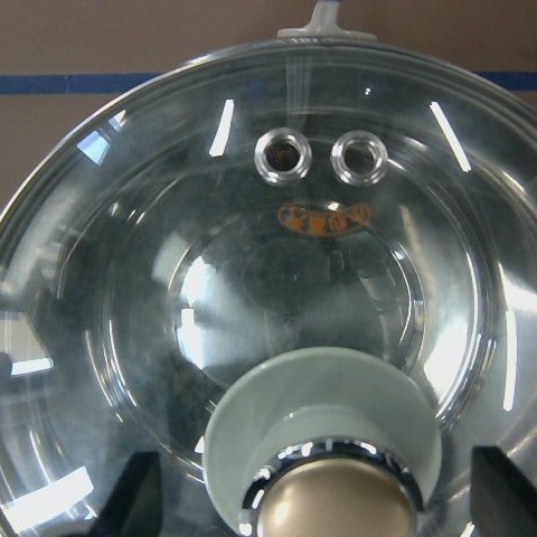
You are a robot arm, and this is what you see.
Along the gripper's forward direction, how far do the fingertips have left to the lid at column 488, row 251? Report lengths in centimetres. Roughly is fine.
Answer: 7 centimetres
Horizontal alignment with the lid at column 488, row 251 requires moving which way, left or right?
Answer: right
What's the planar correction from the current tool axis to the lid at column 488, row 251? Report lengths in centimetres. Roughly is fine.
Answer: right 8 centimetres, then up 6 centimetres
